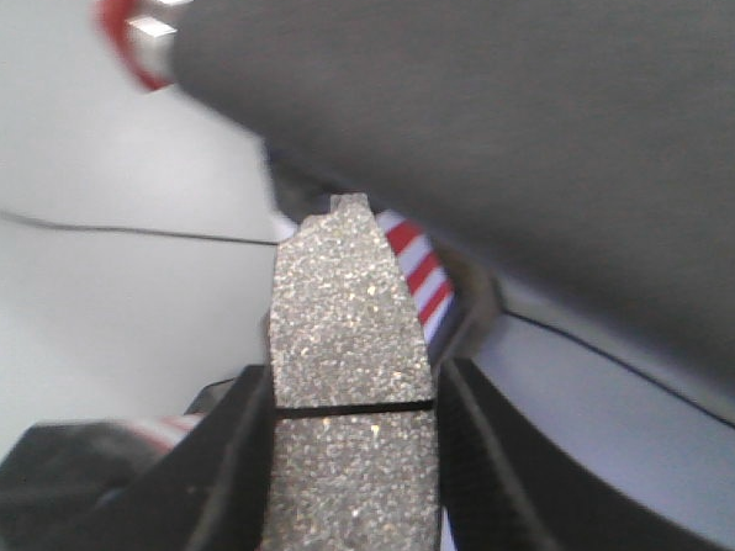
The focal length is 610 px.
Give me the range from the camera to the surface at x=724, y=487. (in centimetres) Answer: 97.9 centimetres
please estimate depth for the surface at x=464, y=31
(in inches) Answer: 12.3 inches
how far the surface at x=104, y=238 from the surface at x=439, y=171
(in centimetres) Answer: 109.0 centimetres
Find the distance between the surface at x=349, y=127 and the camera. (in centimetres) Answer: 33.6 centimetres
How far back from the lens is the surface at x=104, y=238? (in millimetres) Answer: 1241 millimetres
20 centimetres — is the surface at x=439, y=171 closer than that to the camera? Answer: no
